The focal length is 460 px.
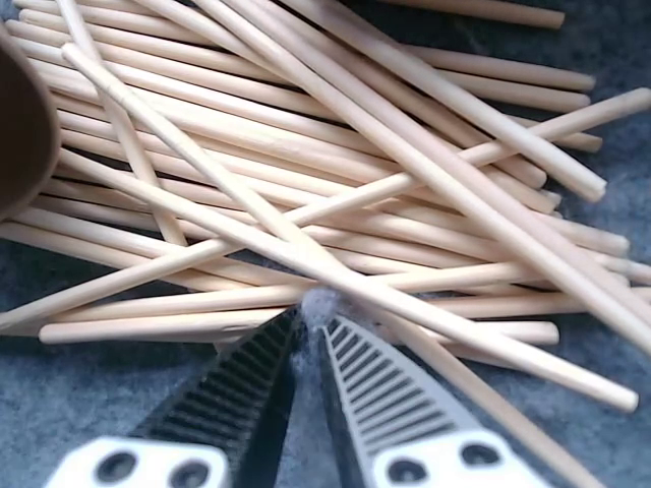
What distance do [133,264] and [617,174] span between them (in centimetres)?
14.0

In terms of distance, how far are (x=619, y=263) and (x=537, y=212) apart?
2.4cm

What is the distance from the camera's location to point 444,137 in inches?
5.18

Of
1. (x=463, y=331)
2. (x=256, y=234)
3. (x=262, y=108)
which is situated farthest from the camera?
(x=262, y=108)

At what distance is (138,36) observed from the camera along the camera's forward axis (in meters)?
0.149

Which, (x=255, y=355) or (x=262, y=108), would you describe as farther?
(x=262, y=108)

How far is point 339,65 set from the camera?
128 mm

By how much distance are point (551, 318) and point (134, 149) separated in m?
0.130

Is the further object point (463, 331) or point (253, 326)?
point (253, 326)

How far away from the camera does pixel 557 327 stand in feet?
0.421

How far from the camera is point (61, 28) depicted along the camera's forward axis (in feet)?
0.509

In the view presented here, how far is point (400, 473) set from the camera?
65 millimetres

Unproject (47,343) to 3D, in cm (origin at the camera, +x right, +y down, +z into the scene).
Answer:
(-8.1, 2.9, 13.4)

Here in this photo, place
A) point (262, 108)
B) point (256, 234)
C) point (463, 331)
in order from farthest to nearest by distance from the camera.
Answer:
point (262, 108), point (256, 234), point (463, 331)

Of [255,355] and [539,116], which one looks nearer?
[255,355]

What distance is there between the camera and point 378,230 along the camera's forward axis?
13.0 centimetres

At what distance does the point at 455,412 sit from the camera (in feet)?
0.257

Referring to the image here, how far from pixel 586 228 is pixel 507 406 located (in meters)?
0.050

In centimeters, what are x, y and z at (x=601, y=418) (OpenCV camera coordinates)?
(7.4, 4.7, 12.4)

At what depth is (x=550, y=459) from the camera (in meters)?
0.109

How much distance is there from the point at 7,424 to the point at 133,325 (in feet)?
0.214

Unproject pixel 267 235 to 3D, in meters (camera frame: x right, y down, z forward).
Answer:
(-0.015, -0.002, 0.118)

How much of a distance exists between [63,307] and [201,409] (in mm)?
73
